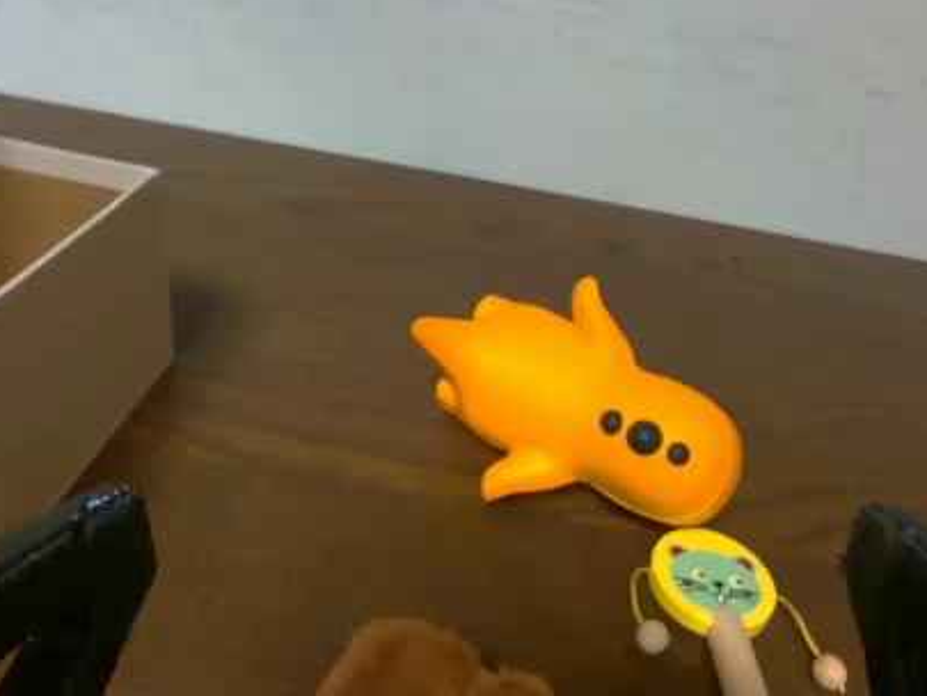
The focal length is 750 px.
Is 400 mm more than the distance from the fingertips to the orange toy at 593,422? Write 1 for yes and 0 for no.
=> 1
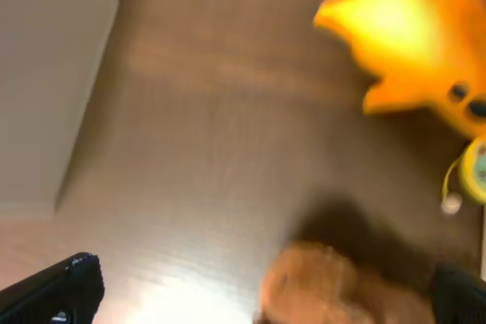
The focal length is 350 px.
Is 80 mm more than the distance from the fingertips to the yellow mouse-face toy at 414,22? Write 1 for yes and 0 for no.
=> 0
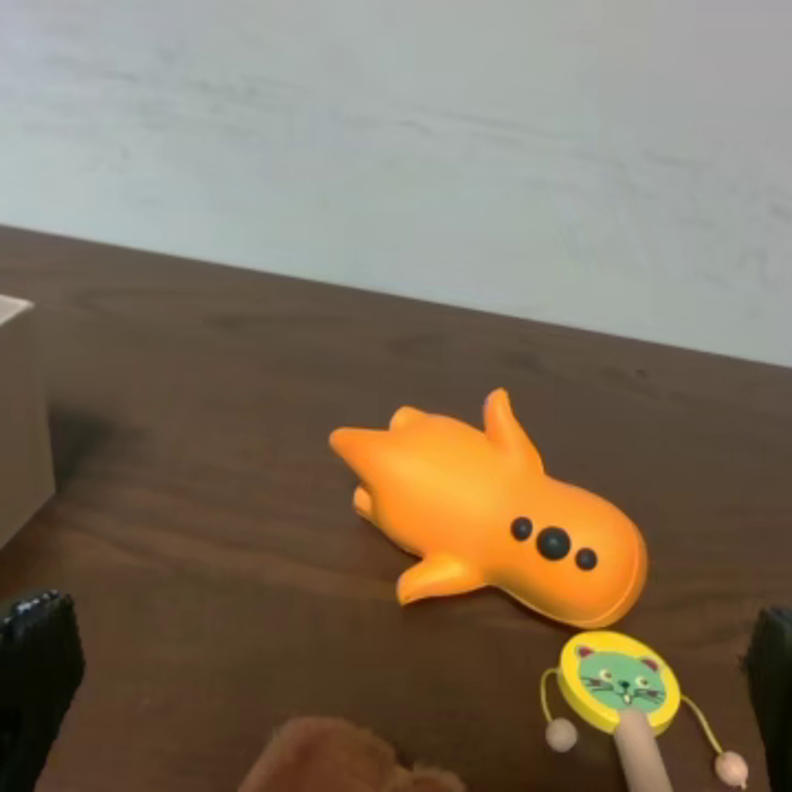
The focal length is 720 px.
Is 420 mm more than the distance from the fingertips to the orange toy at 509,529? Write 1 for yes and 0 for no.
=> 1
